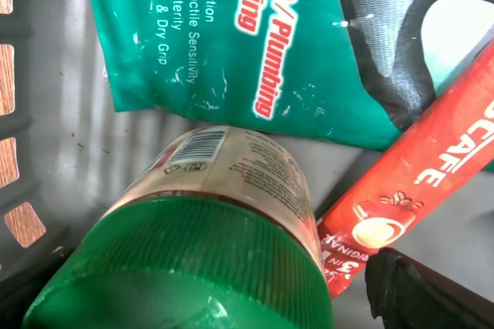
<question>If the image were wrongly displayed as its mirror image, which way would one look from the green packet at [282, 52] to find the package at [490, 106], right or left?</question>
<answer>left</answer>
<question>When the green packet at [282, 52] and the package are slid together sideways, which edge of the package makes contact, right or left?</question>
<answer>left</answer>
<question>If someone denied that the package is farther from the camera than the bottle at [196, 257], would they be right or wrong?</question>
<answer>wrong</answer>
<question>To drag a selection box from the center of the package to the center of the bottle at [196, 257] in top-origin pixel coordinates, would the y displacement be positive or negative?</question>
<answer>positive</answer>
<question>When painting this scene from back to front, would the green packet at [282, 52] be painted after the bottle at [196, 257]?</question>
<answer>no</answer>
